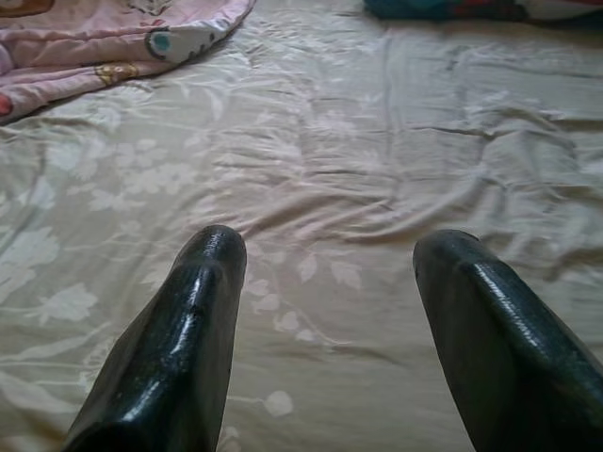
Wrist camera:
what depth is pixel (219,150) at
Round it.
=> 56 centimetres
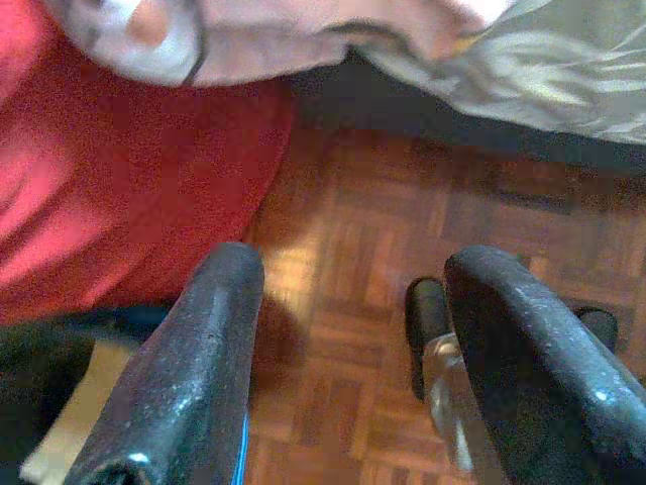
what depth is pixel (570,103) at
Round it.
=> 39 centimetres
